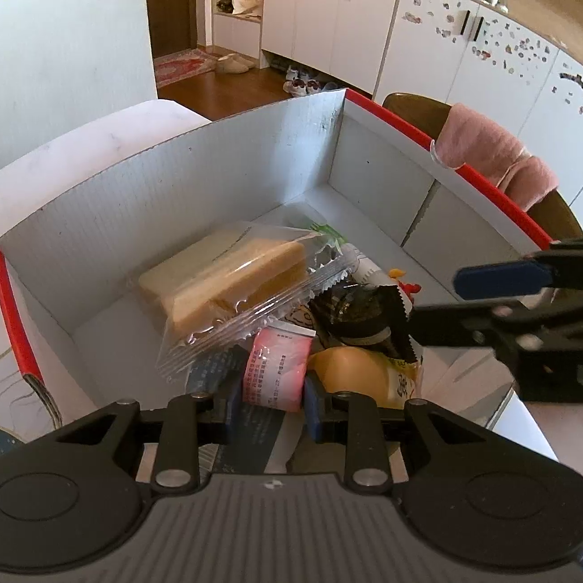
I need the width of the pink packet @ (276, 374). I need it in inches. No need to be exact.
1 inch.
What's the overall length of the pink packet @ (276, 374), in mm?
42 millimeters.
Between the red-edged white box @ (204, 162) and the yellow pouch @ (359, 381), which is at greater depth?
The red-edged white box.
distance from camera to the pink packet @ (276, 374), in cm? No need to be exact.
14 centimeters.
